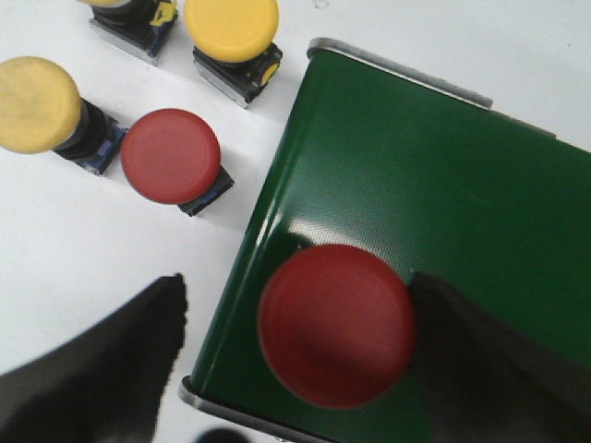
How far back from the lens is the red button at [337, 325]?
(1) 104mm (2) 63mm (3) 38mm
1

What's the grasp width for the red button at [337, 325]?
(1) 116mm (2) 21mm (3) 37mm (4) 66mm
3

